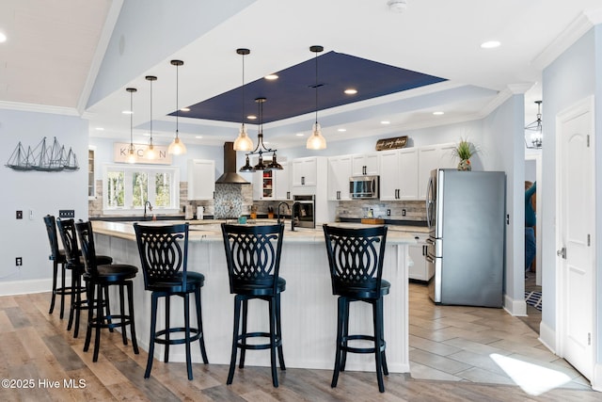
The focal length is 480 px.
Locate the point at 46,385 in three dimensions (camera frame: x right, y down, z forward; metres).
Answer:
(-1.74, 1.26, 3.26)

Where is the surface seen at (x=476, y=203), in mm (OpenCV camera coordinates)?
(2108, 34, 5715)

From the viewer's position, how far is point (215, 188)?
973cm

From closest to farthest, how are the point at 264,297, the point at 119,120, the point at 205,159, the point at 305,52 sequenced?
the point at 264,297 < the point at 305,52 < the point at 119,120 < the point at 205,159

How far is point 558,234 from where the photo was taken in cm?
399

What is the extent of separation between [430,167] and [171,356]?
468 cm

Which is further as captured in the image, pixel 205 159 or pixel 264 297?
pixel 205 159

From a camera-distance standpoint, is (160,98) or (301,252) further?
(160,98)

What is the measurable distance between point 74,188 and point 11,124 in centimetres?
114

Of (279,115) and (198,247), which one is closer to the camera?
(198,247)

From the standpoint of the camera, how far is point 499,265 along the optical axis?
18.5 ft

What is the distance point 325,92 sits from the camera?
6.57 meters

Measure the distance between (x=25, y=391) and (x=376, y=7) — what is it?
11.2ft

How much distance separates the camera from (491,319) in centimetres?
512

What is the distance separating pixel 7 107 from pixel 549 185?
654 centimetres

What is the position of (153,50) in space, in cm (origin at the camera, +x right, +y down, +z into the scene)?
(-132, -135, 426)

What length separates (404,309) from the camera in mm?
3527

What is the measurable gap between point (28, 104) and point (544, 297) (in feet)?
21.7

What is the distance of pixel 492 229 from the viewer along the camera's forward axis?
5.66 metres

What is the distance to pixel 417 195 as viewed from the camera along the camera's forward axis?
716 centimetres

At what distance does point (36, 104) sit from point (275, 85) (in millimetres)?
3265

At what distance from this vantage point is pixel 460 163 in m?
6.06

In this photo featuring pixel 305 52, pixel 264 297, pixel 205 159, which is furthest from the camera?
pixel 205 159
